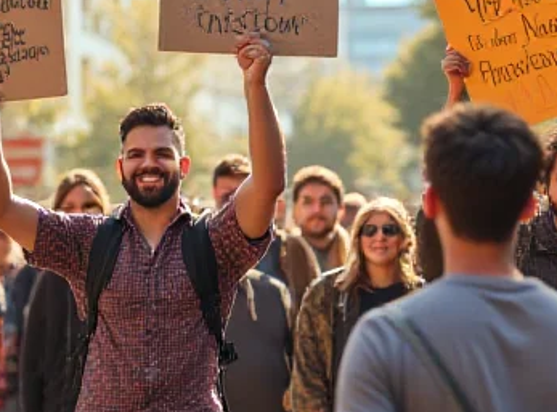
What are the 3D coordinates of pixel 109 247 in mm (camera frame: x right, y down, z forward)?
(-584, 144, 6558)

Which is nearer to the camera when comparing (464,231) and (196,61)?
(464,231)

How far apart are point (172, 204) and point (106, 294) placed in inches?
15.9

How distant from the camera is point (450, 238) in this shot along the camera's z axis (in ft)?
12.3

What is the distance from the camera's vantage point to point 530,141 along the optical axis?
12.3 ft

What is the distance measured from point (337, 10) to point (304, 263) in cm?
386

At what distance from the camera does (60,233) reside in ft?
21.7

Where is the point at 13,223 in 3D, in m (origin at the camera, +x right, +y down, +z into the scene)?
(-0.91, 0.06, 6.51)

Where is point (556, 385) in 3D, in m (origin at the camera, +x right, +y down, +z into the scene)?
(0.53, 0.34, 3.66)

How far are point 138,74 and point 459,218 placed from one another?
57.6 metres

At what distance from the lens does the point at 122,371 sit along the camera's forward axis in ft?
21.1

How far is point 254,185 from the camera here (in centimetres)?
633

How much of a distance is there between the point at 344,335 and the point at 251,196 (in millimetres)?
1886

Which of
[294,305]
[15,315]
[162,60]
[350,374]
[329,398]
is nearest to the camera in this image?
[350,374]

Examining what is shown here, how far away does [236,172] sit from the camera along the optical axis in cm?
1027

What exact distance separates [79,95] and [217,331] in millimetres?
71223

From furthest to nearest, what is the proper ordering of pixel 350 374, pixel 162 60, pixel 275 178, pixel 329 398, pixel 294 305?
pixel 162 60, pixel 294 305, pixel 329 398, pixel 275 178, pixel 350 374

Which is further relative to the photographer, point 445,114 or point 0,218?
point 0,218

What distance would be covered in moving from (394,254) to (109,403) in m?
2.36

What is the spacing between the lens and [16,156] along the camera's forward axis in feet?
85.2

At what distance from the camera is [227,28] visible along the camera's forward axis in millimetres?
6845

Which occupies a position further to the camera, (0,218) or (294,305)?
(294,305)

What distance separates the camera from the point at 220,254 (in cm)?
657
